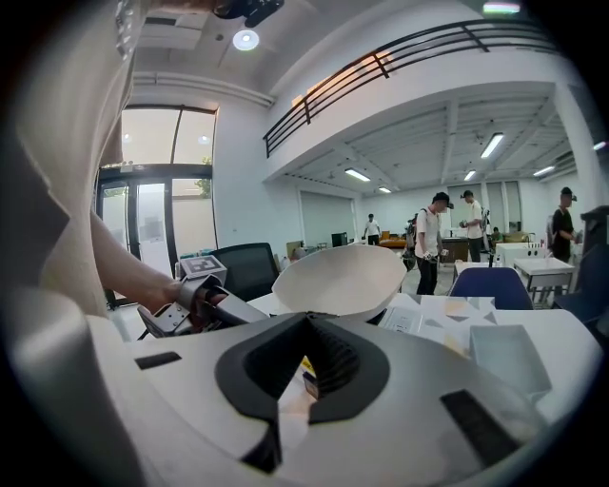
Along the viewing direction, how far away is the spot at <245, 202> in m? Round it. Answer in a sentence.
I'd estimate 3.2m.
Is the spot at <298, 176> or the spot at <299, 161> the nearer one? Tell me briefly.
Closer: the spot at <299, 161>
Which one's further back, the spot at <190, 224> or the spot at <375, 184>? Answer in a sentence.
The spot at <375, 184> is further.
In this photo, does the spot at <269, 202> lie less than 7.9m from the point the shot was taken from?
Yes.
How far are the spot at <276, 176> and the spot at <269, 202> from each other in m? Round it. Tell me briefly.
~0.7m
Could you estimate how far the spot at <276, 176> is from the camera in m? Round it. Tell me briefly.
Around 3.3m.
